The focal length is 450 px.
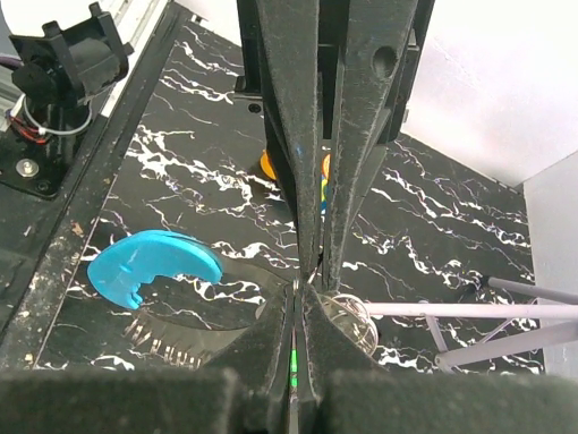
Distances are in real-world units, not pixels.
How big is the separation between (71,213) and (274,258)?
235 millimetres

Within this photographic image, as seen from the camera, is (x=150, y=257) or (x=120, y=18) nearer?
(x=150, y=257)

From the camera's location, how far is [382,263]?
2.073 feet

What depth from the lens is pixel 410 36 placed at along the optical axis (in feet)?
0.552

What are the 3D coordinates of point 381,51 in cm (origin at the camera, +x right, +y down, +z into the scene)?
(2.9, -5.2, 14.2)

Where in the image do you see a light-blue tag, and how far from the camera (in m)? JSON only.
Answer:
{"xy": [152, 269], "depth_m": 0.185}

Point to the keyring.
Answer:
(353, 317)

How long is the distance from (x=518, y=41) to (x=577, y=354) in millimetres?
489

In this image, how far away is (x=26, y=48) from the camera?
0.393 meters

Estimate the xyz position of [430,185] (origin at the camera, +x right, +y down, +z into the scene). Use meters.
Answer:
(0.240, -0.054, 0.754)

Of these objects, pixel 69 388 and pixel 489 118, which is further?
pixel 489 118

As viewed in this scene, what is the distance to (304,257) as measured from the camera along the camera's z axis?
157 mm

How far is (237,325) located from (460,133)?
573 millimetres

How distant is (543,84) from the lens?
70.8 centimetres

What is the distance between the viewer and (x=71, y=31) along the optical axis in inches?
15.31

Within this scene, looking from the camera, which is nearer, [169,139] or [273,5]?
[273,5]

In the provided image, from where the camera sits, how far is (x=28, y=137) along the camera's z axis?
47.4 centimetres

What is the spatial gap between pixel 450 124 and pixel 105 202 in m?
0.610

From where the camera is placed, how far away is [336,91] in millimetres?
146
